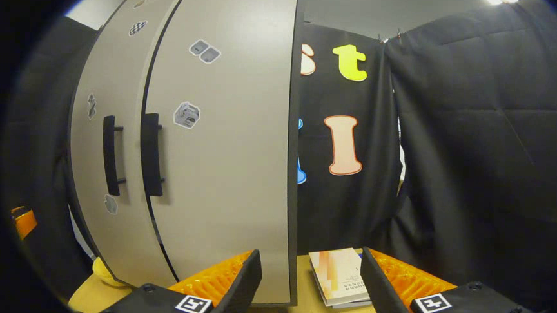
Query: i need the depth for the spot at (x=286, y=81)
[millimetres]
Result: Depth: 311 mm.
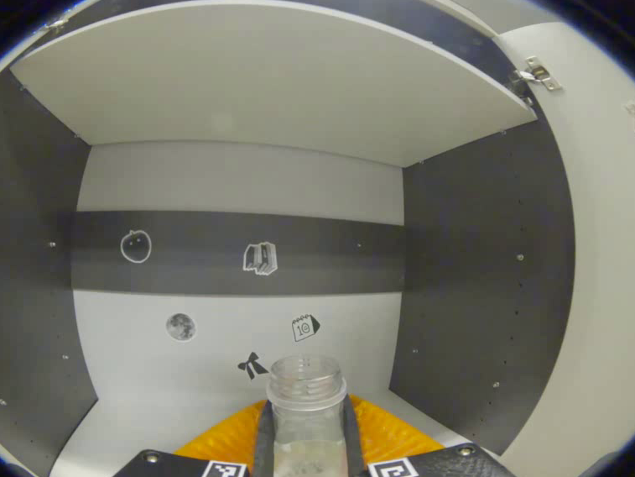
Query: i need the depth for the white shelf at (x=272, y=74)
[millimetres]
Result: Depth: 207 mm.
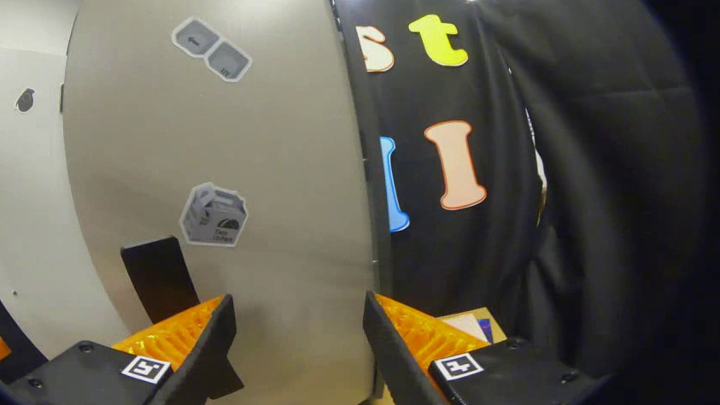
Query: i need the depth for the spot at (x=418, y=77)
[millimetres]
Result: Depth: 810 mm.
